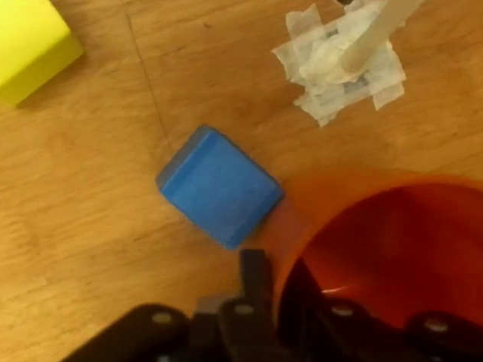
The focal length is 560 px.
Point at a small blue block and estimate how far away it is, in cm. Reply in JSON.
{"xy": [216, 185], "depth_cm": 18.7}
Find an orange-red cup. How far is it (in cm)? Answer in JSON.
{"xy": [415, 242], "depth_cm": 21.1}
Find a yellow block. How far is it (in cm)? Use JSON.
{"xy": [3, 29], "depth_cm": 17.2}
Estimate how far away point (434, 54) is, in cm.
21.2
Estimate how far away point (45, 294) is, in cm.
22.3
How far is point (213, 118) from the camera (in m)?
0.21
